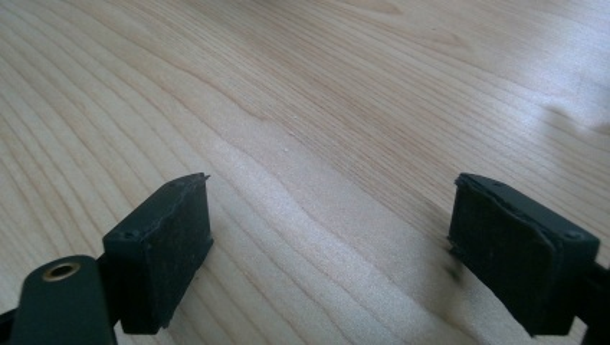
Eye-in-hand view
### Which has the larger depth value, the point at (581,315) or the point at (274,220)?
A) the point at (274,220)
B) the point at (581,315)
A

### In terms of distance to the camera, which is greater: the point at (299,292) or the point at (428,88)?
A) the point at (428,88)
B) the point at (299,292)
A

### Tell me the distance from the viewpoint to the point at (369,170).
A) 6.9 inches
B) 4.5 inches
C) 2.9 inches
B

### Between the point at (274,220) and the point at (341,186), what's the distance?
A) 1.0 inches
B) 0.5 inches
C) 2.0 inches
A

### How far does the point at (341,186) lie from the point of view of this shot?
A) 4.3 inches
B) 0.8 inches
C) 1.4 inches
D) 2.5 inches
A

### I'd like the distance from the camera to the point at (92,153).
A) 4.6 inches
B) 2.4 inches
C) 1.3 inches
A

